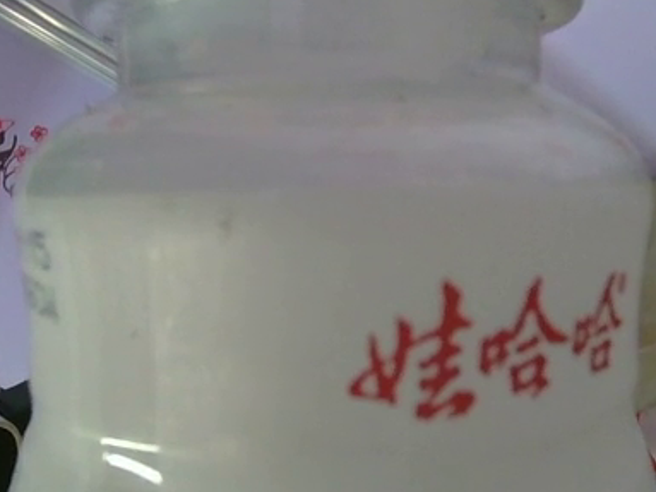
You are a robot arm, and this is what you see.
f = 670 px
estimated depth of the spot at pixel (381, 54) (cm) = 6.6
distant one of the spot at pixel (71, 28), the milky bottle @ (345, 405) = spot at pixel (71, 28)
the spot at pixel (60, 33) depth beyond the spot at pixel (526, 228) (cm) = 76.3
